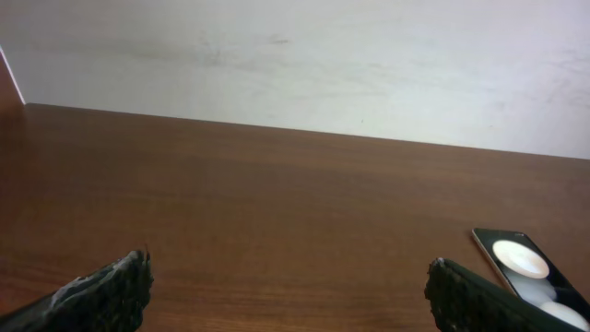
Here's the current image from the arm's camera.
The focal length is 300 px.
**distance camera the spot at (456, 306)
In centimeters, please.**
8.4

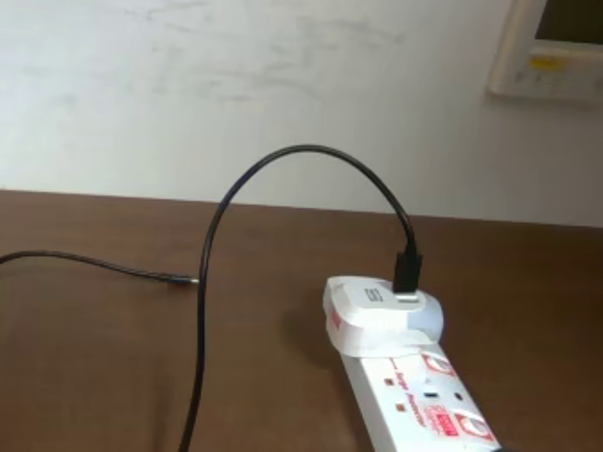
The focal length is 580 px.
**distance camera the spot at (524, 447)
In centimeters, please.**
36.8

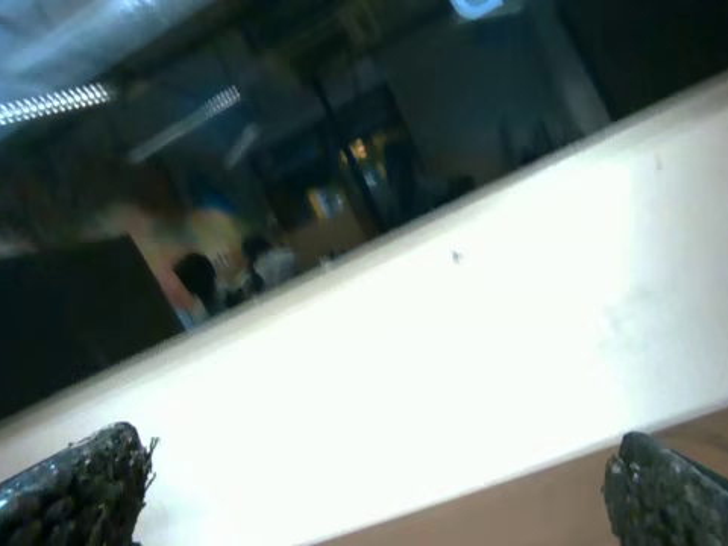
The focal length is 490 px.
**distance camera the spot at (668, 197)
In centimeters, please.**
60.1

